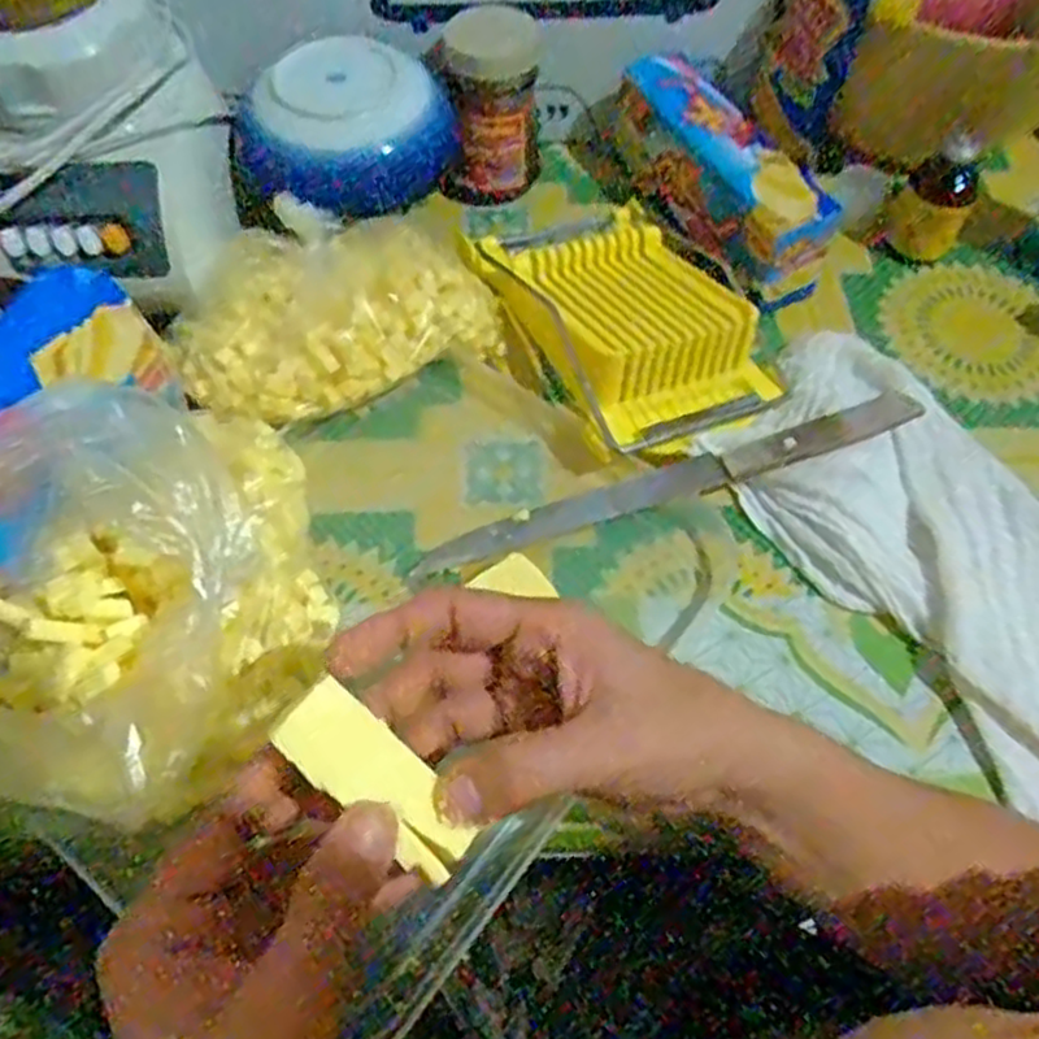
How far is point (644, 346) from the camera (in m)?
0.482
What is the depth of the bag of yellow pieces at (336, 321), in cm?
49.1
